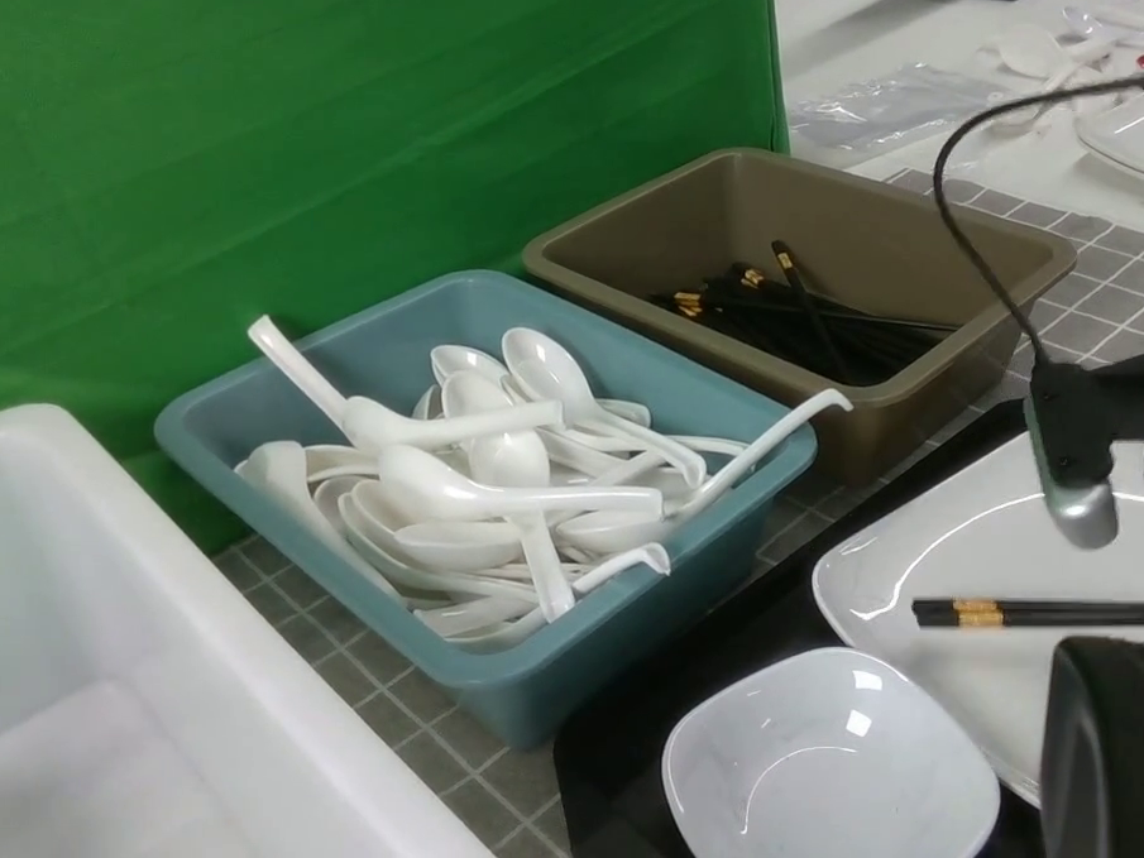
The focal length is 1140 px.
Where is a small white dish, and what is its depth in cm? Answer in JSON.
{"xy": [829, 763], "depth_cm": 50.6}
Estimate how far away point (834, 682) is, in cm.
52.2
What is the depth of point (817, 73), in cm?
123.3
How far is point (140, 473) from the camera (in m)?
0.634
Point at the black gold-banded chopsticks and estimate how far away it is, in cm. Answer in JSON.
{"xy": [1061, 610], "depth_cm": 56.9}
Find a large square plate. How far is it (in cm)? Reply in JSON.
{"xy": [948, 556], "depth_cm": 60.7}
